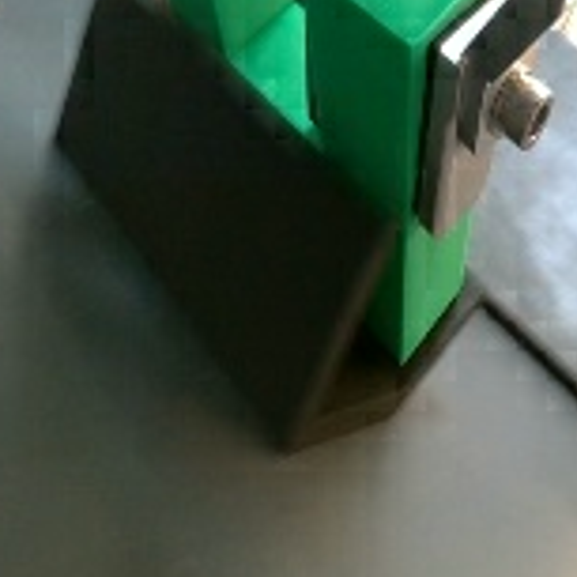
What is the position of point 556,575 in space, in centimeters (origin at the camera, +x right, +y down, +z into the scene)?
(7.8, 6.2, 16.5)

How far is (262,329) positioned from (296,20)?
73 millimetres

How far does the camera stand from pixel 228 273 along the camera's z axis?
6.04 inches

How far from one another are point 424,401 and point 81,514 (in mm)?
133

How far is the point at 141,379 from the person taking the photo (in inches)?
5.36

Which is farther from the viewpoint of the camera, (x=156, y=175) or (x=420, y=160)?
(x=156, y=175)

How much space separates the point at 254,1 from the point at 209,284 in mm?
61

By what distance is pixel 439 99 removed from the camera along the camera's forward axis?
0.357ft

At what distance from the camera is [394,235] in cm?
13.0

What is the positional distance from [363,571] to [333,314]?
0.042m

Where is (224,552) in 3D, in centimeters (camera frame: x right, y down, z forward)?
(-1.1, 3.6, 11.1)

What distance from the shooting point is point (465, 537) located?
6.12 inches

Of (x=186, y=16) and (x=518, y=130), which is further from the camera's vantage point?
(x=186, y=16)

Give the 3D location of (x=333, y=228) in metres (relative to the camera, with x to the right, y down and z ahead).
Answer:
(0.010, -0.010, 0.133)

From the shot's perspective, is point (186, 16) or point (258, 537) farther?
point (186, 16)

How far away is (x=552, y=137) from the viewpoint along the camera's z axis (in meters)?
0.393

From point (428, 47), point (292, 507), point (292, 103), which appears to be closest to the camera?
point (428, 47)

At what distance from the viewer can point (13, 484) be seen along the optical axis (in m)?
0.101

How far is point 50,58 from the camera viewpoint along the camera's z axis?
0.859 ft

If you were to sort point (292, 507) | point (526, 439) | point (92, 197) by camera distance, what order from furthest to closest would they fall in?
point (526, 439)
point (92, 197)
point (292, 507)

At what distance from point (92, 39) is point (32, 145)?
31 millimetres

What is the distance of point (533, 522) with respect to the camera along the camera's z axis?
0.182 m
